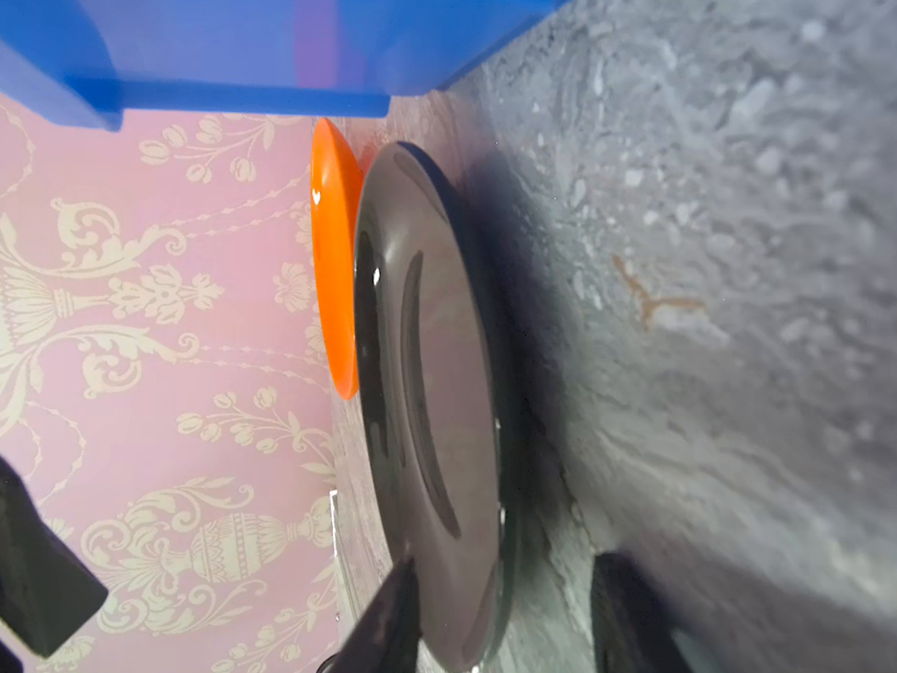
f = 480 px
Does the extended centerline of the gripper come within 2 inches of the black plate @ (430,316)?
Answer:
yes
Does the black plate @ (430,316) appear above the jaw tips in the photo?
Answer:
Yes.
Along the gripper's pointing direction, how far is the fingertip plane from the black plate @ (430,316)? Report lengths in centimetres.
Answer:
Roughly 8 centimetres.
